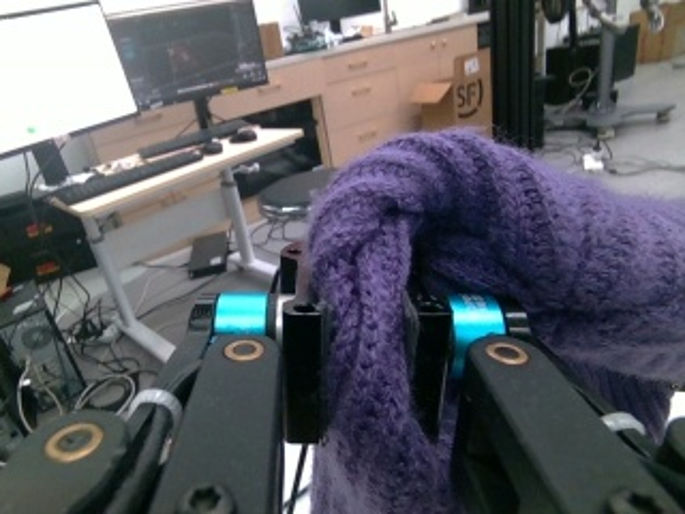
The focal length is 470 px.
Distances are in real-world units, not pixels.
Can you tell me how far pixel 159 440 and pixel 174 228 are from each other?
1876mm

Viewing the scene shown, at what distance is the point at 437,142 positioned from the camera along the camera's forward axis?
96mm

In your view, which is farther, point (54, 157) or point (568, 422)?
point (54, 157)

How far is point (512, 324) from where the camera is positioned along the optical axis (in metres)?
0.088

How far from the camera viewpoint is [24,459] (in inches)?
1.99

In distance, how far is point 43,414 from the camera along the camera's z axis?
135.9cm

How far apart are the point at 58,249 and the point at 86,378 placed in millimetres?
1145

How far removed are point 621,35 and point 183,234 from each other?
3448 millimetres

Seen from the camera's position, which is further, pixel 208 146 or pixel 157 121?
pixel 157 121

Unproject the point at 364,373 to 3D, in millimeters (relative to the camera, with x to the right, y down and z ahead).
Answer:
(4, 20, 81)

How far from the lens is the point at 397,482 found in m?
0.081

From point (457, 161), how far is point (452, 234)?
1.5 centimetres

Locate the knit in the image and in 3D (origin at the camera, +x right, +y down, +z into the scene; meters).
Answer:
(373,322), at (0.005, 0.012, 0.083)

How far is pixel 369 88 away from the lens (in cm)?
291.4

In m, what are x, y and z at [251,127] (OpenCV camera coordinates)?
(-0.350, -0.496, 1.756)

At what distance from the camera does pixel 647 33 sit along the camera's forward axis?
4043 mm

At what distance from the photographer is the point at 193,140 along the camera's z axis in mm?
1682

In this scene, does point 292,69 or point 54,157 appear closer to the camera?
point 54,157
